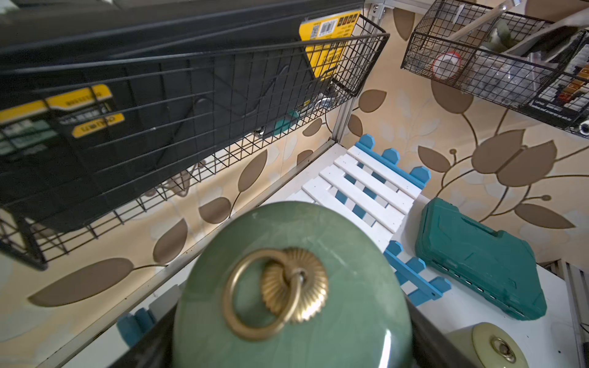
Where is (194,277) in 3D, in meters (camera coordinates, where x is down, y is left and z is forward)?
(0.028, 0.032, 0.066)

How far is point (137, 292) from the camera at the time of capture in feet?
1.271

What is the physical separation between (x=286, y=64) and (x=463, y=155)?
2.239 feet

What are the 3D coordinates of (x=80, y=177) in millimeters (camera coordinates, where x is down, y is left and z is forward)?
(-2, 94, 90)

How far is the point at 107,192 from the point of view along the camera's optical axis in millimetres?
103

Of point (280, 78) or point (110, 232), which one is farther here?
point (110, 232)

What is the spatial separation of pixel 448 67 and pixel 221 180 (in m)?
0.508

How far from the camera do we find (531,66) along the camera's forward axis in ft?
1.099

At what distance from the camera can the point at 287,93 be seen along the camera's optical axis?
0.173m

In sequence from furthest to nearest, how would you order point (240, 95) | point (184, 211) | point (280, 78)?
point (184, 211) > point (280, 78) > point (240, 95)

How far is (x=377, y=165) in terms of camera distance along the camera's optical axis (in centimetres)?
26.6

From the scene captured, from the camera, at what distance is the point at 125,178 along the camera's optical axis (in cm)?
10.8

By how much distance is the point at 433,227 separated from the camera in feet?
1.663

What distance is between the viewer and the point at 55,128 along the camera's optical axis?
0.073 metres

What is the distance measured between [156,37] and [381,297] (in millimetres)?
119

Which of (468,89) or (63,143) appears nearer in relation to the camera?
(63,143)

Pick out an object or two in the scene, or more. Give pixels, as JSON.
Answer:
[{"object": "sage green tea canister", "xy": [287, 287]}]

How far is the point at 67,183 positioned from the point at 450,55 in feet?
1.892
